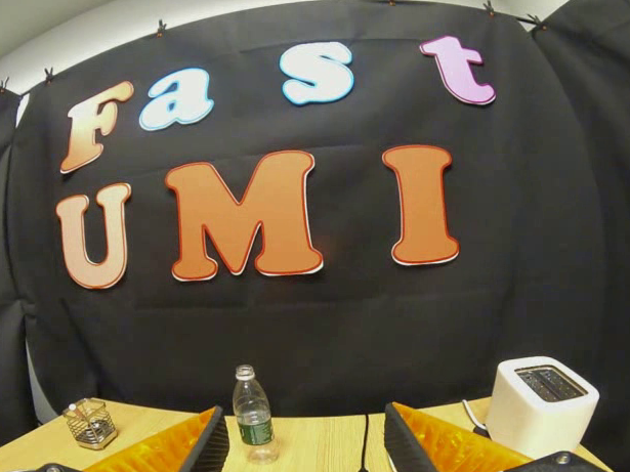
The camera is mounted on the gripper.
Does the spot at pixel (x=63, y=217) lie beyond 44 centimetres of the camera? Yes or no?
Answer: Yes.
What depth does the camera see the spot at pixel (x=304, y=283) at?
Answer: About 73.0 centimetres.
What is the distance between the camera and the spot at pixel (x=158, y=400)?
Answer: About 73.4 centimetres.
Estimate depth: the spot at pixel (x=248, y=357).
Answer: About 72.5 centimetres.
